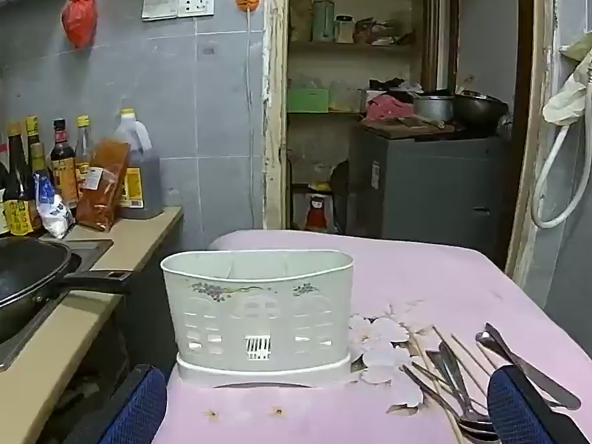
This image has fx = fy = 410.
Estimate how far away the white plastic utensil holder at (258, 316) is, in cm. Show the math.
Real size ≈ 17.7 cm
Opposite edges: (172, 319), (350, 308)
Size in pixels = √((350 − 172)² + (319 − 308)²) = 178 px
Distance = focal length × real size / size in pixels = 410 × 17.7 / 178 = 40.8 cm
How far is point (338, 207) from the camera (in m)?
2.041
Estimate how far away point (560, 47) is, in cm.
86.8
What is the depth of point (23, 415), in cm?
31.9
